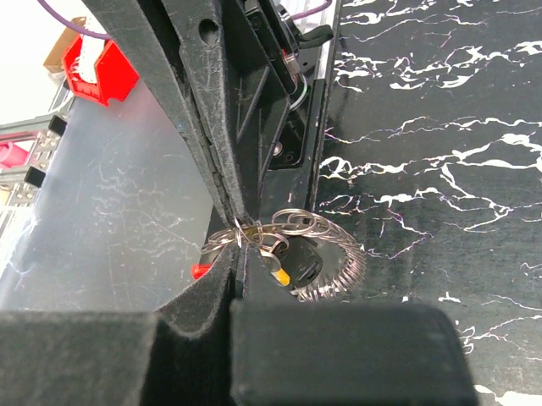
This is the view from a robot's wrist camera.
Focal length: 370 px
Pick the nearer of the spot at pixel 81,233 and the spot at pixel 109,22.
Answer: spot at pixel 109,22
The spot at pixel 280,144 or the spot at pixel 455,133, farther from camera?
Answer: spot at pixel 280,144
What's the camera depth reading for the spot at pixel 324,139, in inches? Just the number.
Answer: 16.7
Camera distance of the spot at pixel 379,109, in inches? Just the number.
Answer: 16.2
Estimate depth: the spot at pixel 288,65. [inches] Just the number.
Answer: 7.5
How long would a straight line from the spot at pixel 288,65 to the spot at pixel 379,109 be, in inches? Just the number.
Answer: 9.9
